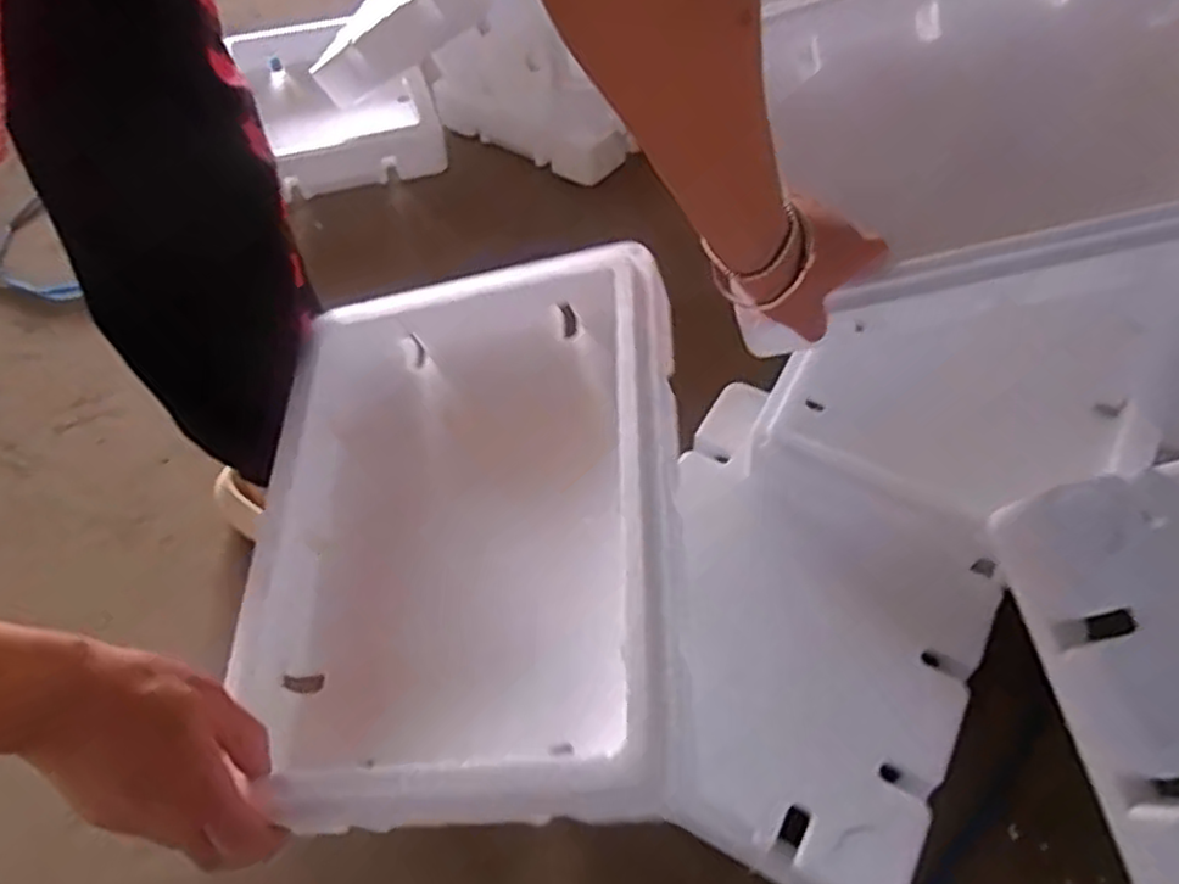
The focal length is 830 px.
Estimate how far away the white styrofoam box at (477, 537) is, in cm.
51.4
